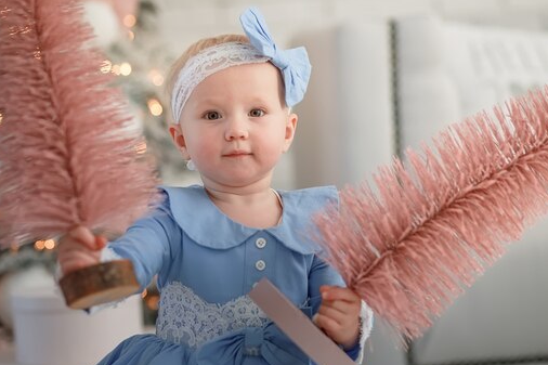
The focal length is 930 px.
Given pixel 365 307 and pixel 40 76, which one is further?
pixel 365 307

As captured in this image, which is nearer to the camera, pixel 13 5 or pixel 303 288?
pixel 13 5

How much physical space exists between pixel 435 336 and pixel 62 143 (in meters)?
1.08

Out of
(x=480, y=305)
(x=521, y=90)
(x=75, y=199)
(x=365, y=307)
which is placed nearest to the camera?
(x=75, y=199)

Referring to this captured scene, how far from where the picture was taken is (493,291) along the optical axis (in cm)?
160

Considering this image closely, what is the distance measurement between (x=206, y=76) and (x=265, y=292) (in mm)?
290

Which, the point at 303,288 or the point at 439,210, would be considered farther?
the point at 303,288

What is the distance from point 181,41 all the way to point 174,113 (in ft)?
7.40

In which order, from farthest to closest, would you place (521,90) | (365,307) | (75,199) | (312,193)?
(521,90) → (312,193) → (365,307) → (75,199)

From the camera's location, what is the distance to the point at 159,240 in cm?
91

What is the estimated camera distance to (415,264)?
75 cm

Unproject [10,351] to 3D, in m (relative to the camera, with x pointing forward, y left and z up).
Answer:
(1.79, 0.51, -0.33)

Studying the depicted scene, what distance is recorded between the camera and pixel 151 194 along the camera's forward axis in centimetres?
70

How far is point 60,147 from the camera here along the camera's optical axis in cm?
66

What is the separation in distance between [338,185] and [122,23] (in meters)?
1.23

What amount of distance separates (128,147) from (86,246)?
0.08m

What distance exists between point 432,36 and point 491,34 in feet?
1.55

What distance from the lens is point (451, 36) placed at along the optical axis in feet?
6.72

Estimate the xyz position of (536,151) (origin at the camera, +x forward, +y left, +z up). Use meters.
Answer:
(0.78, -0.22, 0.03)

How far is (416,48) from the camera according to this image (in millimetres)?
1727

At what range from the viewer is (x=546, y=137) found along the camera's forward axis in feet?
2.56

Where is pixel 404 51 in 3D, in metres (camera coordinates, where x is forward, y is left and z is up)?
(1.72, -0.24, 0.24)

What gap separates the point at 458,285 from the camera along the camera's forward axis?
774mm
